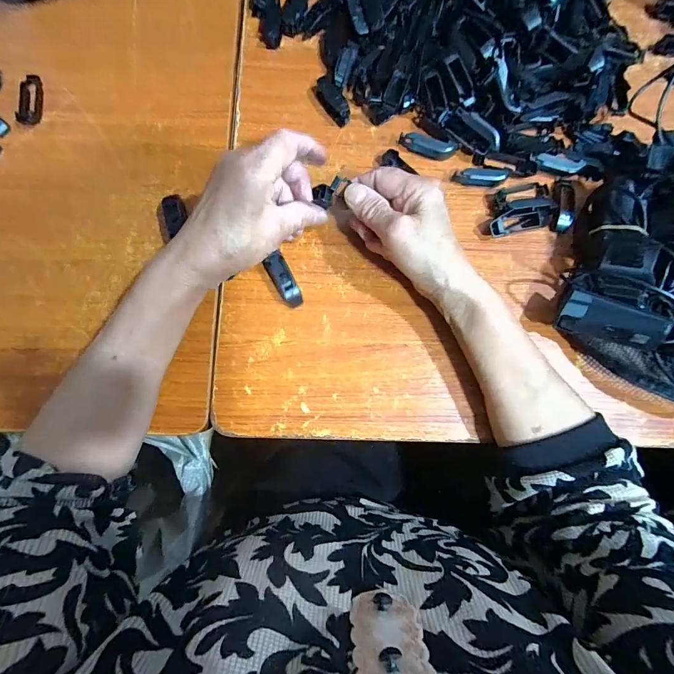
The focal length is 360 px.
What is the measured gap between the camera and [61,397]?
0.259 metres

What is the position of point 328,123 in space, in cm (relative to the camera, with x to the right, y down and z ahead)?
(-0.8, -21.7, 36.6)

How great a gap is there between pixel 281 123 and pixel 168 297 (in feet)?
0.740

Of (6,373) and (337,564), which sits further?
(6,373)

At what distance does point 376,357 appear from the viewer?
0.328 m

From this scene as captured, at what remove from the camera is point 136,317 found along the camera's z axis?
0.262 m

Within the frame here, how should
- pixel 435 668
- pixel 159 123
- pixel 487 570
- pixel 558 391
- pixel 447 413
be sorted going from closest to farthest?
pixel 435 668 → pixel 487 570 → pixel 558 391 → pixel 447 413 → pixel 159 123

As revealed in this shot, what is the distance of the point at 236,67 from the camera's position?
0.377 m

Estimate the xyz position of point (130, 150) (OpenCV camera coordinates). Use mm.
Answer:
(-206, -185, 360)

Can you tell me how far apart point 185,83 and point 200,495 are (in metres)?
0.451

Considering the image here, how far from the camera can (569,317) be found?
30.7 centimetres

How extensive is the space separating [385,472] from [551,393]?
203 millimetres

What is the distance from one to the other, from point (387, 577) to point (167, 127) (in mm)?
444

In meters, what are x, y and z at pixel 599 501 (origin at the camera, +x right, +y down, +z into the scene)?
(0.187, 0.117, 0.258)

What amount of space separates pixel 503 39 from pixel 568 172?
0.133 meters

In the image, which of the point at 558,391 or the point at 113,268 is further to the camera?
the point at 113,268

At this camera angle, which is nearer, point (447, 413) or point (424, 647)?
point (424, 647)

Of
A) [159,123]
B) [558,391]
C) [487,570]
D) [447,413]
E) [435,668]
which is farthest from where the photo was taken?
[159,123]

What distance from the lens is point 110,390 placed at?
262mm

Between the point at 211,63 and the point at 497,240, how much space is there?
34.8 centimetres

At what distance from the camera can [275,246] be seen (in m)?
0.290

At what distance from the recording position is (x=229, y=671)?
0.179 meters

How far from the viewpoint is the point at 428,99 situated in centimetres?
34.9
